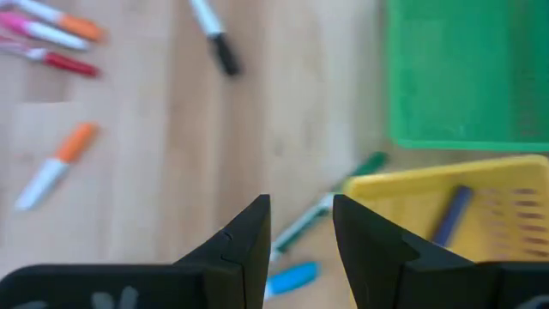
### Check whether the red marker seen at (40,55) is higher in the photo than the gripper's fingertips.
Yes.

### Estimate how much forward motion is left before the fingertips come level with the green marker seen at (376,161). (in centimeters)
9.8 centimeters from the fingertips.

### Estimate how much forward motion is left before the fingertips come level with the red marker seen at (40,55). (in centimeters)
16.1 centimeters from the fingertips.

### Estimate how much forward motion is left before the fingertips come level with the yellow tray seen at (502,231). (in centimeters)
6.1 centimeters from the fingertips.

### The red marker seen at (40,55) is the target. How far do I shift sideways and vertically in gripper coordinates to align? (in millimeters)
Go 216 millimeters left and 53 millimeters up.

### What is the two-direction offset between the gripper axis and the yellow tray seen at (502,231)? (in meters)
Shift 0.144 meters right and 0.058 meters down.

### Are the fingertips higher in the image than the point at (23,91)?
No.

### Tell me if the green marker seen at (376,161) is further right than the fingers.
yes

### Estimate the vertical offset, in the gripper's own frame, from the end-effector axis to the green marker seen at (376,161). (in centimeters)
Go 2.1 centimeters down.

